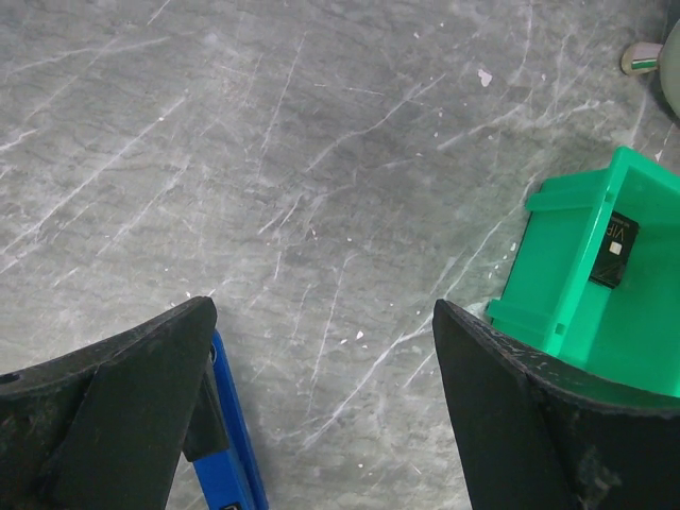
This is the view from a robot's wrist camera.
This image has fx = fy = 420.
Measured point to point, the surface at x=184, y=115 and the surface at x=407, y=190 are 6.5 inches apart.
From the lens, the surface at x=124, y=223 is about 10.8 inches away.
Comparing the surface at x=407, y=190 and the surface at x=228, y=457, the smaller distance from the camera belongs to the surface at x=228, y=457.
